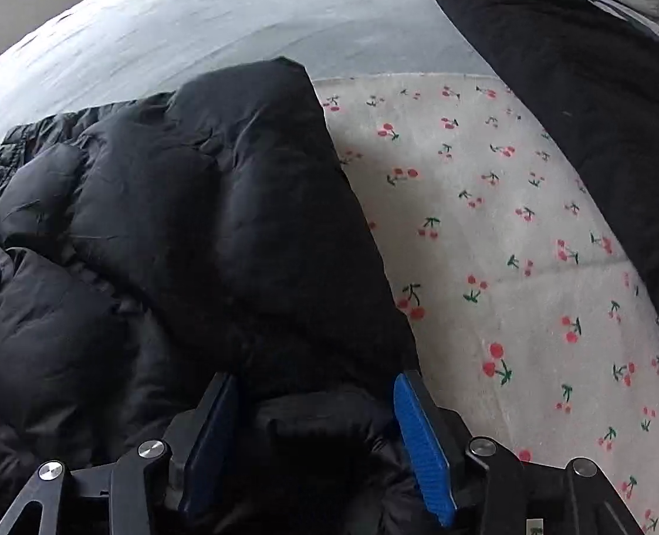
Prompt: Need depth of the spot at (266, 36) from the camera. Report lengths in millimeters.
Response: 313 mm

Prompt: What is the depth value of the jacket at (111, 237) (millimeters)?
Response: 122 mm

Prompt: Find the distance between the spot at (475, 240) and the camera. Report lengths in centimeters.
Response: 16.7 cm

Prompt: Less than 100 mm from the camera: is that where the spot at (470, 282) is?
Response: no

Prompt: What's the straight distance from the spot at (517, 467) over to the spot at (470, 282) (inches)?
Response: 4.0 in

